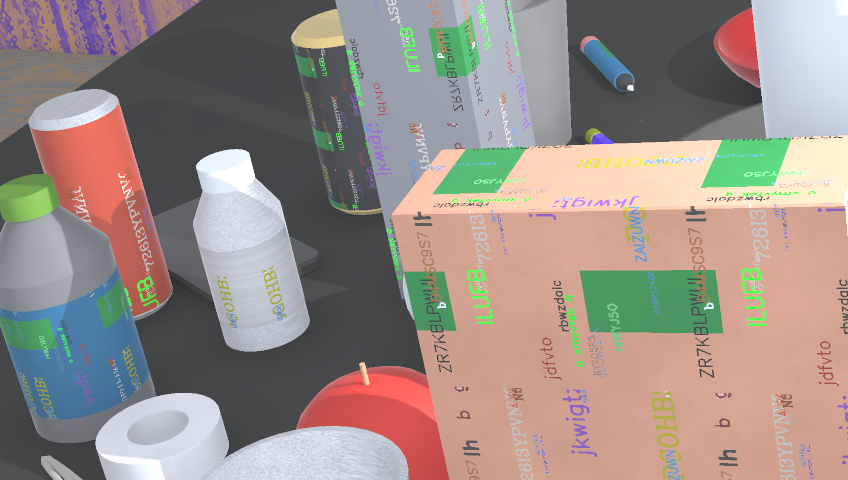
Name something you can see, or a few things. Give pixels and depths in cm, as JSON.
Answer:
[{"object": "bottle", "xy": [65, 315], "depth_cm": 84.3}]

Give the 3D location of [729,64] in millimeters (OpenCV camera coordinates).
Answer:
(202, -116, 1091)

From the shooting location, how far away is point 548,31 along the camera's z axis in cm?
106.0

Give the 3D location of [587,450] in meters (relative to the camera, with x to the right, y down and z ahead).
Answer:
(0.061, 0.078, 0.611)

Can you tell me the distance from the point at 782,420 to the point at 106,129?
0.495 meters

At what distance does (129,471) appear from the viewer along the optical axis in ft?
2.657

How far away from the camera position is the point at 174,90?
4.485 ft

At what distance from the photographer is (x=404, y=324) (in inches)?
36.35

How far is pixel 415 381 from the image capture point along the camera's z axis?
72.0 centimetres

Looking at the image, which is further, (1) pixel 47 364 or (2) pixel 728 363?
(1) pixel 47 364

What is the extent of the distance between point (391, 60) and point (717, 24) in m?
0.460

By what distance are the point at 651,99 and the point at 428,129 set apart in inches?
12.19

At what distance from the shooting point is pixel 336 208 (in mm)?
1086

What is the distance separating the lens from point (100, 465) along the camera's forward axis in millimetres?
849

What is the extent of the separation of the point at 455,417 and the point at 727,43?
58.7cm

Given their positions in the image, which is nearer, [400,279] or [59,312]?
[59,312]

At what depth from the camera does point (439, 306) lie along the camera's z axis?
0.603m
